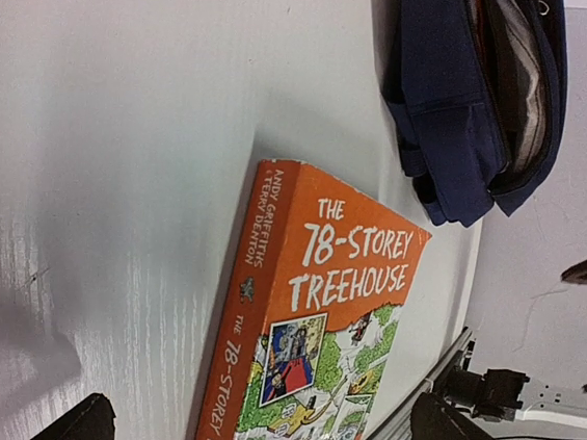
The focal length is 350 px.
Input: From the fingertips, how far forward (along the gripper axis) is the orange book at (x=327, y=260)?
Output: It's 7.6 cm.
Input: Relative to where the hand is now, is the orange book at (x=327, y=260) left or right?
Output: Confirmed: right.
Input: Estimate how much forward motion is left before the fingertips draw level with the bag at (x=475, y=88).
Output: 14.6 cm in the pointing direction.
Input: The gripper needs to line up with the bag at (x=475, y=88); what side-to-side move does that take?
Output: Just about 13.2 cm to the right.
